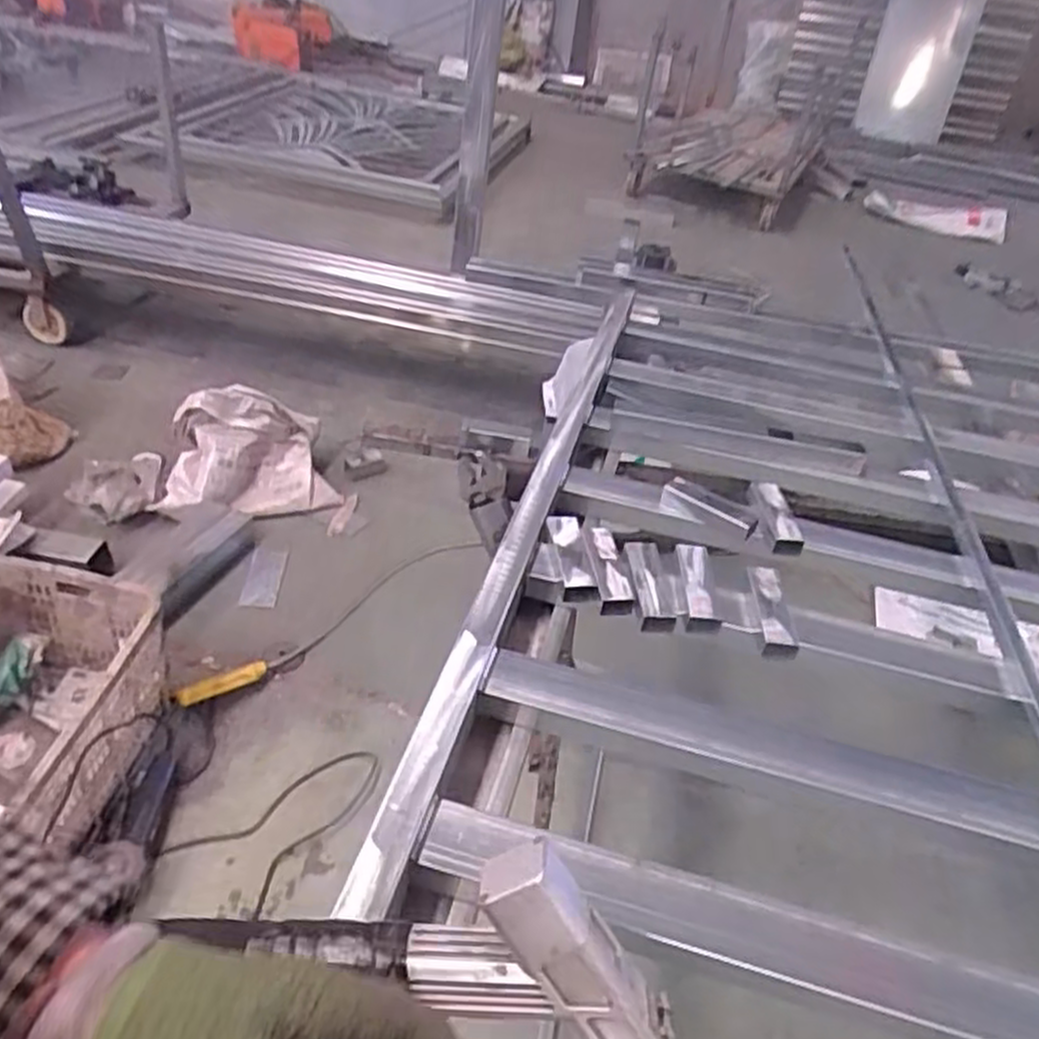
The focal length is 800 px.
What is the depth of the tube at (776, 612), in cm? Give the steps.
Edges: (764, 567), (781, 658)
Physical size ≈ 8.4 cm
Apparent size = √((781 - 764)² + (658 - 567)²) = 93 px
Depth = focal length · physical size / apparent size = 800 · 8.4 / 93 = 72.3 cm
